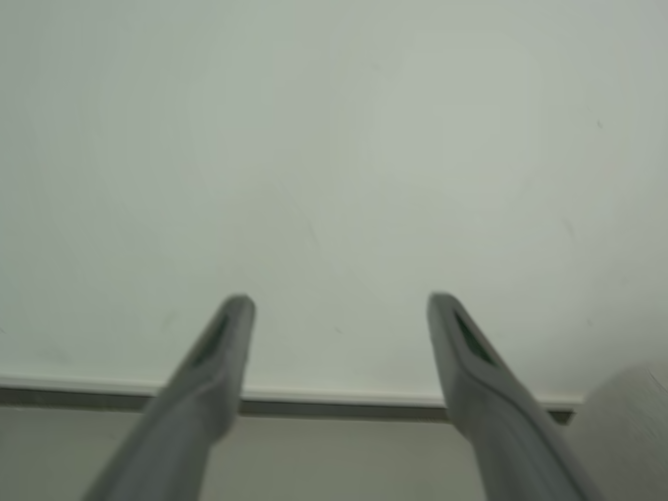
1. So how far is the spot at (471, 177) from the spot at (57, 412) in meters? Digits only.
0.775
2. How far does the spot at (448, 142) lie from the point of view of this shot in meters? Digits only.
0.628
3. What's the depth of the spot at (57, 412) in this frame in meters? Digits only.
0.702
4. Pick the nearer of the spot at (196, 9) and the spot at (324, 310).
spot at (196, 9)
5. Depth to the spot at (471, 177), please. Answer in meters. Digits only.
0.653
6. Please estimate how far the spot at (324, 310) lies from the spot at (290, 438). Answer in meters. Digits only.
0.245
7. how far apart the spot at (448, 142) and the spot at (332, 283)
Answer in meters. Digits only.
0.274
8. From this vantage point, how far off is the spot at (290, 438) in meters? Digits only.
0.748
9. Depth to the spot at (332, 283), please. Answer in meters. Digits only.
0.694
